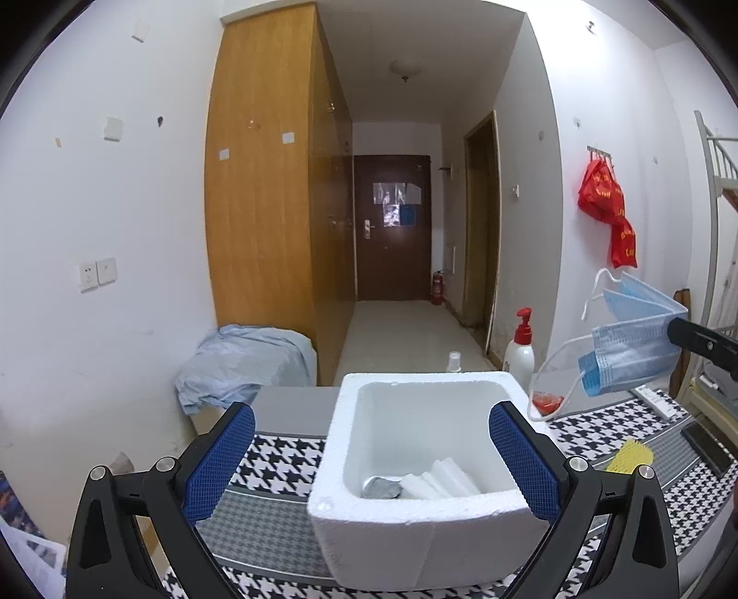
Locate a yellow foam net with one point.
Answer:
(629, 454)

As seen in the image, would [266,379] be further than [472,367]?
No

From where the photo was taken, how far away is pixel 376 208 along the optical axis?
360.1 centimetres

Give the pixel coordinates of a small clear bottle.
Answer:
(454, 362)

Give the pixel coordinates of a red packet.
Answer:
(546, 403)

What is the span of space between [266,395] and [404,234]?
349.8cm

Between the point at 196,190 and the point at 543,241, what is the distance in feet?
6.194

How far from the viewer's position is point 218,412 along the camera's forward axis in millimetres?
1006

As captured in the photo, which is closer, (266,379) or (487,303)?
(266,379)

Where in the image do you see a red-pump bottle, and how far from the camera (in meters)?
(520,354), 0.373 meters

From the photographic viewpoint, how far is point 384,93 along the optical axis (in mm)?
2328

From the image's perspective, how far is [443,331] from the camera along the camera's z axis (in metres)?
2.860

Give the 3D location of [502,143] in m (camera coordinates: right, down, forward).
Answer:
(0.964, -1.296, 1.627)

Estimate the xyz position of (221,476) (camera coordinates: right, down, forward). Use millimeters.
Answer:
(-50, 52, 75)

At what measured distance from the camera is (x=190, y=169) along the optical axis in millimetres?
1050

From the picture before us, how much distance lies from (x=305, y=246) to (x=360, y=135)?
2929 millimetres

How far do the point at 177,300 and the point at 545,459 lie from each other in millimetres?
1391

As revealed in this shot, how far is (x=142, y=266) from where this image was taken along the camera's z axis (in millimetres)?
832

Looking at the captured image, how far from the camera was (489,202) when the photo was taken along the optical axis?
2.293 meters

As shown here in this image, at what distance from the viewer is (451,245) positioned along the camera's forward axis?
3.334 metres

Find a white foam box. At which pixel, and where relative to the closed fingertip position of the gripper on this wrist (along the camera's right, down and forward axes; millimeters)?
(418, 547), offset (30, 110, 6)

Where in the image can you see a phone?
(706, 445)
